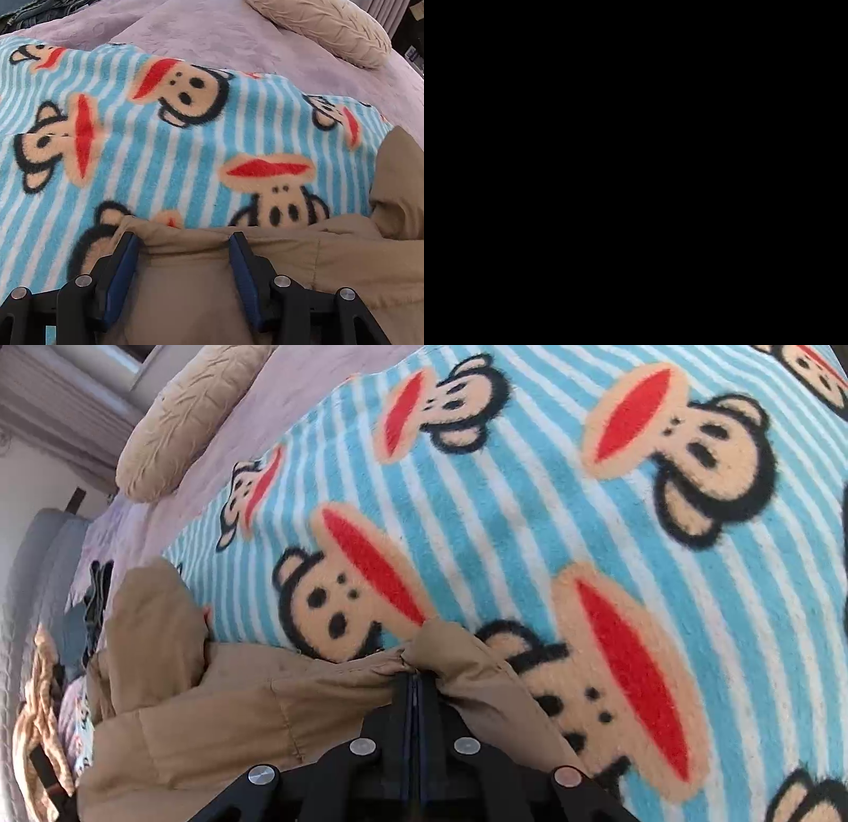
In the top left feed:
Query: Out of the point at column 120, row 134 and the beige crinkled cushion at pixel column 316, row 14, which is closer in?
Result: point at column 120, row 134
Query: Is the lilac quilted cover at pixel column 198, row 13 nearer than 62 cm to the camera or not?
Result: yes
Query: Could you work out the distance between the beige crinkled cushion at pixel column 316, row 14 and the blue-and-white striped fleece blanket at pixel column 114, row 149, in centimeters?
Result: 38.3
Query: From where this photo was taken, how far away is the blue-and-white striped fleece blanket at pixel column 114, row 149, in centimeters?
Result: 13.2
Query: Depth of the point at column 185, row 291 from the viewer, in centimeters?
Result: 11.3
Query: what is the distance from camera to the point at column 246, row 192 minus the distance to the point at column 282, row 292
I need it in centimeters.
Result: 6.9
